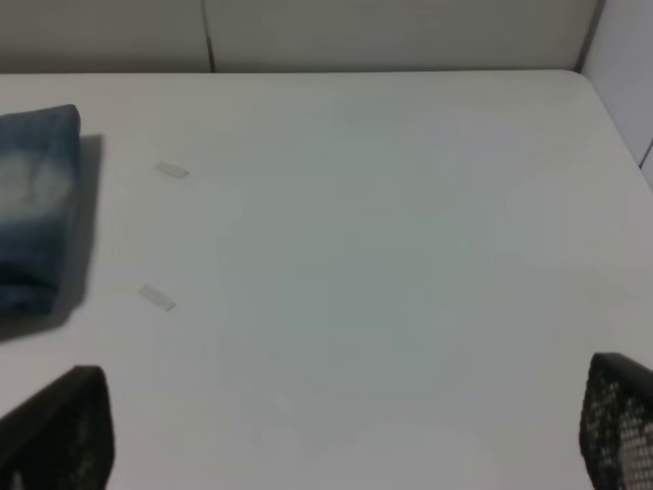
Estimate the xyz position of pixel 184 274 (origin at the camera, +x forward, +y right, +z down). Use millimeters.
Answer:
(490, -114, 22)

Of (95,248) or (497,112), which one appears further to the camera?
(497,112)

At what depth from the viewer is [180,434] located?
0.402 m

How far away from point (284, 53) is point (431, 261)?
0.316 m

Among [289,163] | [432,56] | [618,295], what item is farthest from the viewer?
[432,56]

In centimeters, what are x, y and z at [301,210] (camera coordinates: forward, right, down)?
(54.0, -2.4, -3.1)

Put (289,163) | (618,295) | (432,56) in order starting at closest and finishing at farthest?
(618,295) → (289,163) → (432,56)

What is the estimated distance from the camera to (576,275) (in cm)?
49.9

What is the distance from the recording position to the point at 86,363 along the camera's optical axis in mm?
434

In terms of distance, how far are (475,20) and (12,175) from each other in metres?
0.474

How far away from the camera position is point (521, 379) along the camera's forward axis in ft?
1.428

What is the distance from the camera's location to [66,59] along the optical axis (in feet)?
2.238

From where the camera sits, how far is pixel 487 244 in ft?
1.702

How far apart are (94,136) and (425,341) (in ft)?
1.228

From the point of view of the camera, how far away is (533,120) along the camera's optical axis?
2.085ft

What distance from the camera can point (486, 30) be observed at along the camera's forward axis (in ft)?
2.194

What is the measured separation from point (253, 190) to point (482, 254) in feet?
0.678

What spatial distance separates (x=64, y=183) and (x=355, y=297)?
252 millimetres

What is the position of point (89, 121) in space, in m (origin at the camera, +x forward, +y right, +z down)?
(0.616, -0.235, -0.122)

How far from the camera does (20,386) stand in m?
0.423

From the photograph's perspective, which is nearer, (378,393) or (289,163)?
(378,393)

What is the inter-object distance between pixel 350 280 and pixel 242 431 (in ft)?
0.478

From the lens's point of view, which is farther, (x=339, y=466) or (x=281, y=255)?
(x=281, y=255)
